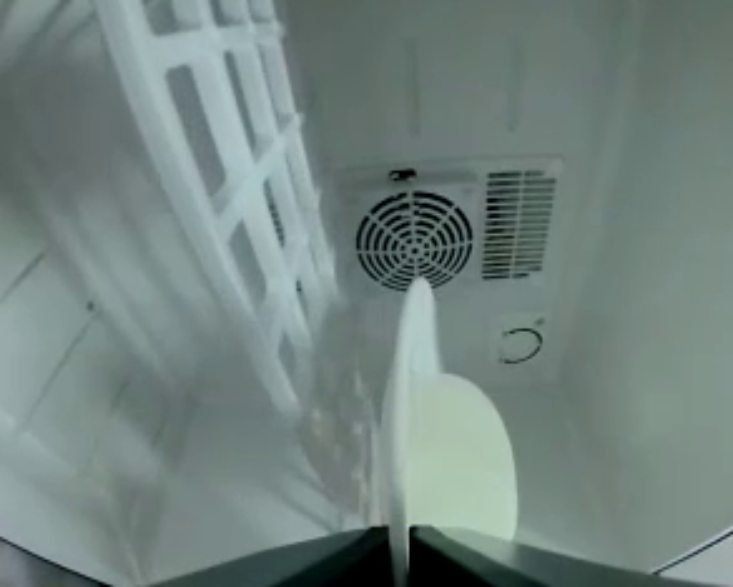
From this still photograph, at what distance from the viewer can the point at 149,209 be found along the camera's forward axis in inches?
9.92

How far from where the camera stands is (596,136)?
206 millimetres

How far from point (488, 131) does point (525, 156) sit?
29 millimetres

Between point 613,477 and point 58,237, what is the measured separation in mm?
450

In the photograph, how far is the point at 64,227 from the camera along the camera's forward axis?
0.798 feet

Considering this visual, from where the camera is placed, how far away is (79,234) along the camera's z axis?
0.824 ft

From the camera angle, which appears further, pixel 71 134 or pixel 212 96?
pixel 71 134

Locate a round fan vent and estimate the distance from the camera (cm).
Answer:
(415,239), 24.7 cm

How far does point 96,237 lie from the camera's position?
25.7cm

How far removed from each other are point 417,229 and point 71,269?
0.254 meters

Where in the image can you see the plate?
(440, 442)

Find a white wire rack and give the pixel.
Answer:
[202,136]

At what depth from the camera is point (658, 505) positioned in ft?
0.565

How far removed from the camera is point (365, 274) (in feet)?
0.882

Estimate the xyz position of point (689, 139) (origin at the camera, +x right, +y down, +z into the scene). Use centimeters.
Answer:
(16.2, -8.6, 15.4)

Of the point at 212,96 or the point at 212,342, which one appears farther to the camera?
the point at 212,342

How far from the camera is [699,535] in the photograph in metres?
0.133

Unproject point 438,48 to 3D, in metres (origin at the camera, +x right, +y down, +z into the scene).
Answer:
(0.035, -0.130, 0.185)

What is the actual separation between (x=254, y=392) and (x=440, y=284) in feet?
0.722

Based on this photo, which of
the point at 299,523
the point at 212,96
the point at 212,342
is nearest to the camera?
the point at 212,96
